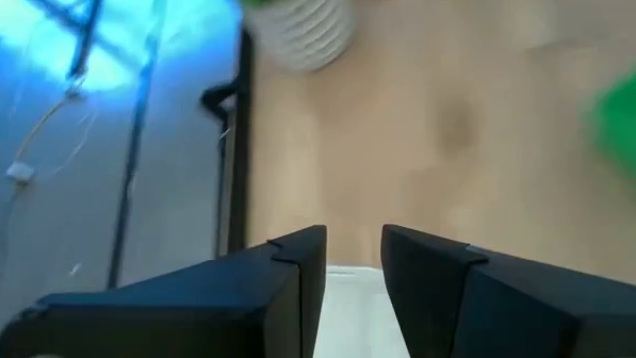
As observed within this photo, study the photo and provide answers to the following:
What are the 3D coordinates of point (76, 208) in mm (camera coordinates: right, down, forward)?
(-1209, 146, 1727)

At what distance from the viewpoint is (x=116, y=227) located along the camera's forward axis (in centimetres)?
159.8

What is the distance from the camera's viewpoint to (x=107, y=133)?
6.053 feet

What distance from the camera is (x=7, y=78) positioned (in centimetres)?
236.4

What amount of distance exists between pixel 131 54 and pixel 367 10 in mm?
1965

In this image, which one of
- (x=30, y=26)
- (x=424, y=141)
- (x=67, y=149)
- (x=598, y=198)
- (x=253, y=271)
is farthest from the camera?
(x=30, y=26)

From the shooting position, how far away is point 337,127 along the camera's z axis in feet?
1.44

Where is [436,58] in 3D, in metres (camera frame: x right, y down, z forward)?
(0.147, -0.151, 0.427)

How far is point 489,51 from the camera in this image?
0.41 meters

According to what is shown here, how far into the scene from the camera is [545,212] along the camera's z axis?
0.33 m

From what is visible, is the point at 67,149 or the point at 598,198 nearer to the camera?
the point at 598,198

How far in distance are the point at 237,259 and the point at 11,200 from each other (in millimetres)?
2499

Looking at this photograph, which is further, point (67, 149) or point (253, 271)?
point (67, 149)

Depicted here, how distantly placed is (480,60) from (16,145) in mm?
2611

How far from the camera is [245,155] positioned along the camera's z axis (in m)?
0.47

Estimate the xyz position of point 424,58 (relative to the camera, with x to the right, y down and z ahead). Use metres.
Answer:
(0.134, -0.153, 0.433)

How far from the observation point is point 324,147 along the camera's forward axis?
1.427 ft

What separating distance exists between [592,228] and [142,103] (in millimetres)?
1977

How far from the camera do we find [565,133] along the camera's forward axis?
345 mm

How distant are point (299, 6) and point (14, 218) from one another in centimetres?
221.8

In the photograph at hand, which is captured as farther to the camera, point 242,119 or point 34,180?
point 34,180

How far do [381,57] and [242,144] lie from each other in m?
0.22

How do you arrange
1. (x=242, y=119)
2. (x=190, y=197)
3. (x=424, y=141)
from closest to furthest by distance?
(x=424, y=141) → (x=242, y=119) → (x=190, y=197)
